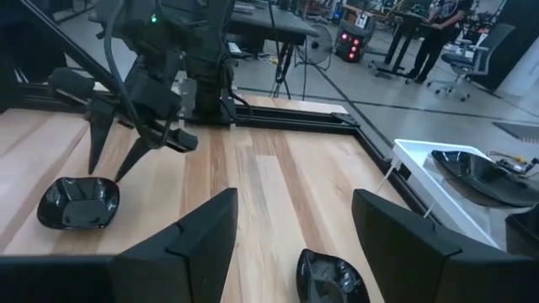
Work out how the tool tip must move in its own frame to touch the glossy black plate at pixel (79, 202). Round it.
It's 10 inches left, 5 inches down and 8 inches forward.
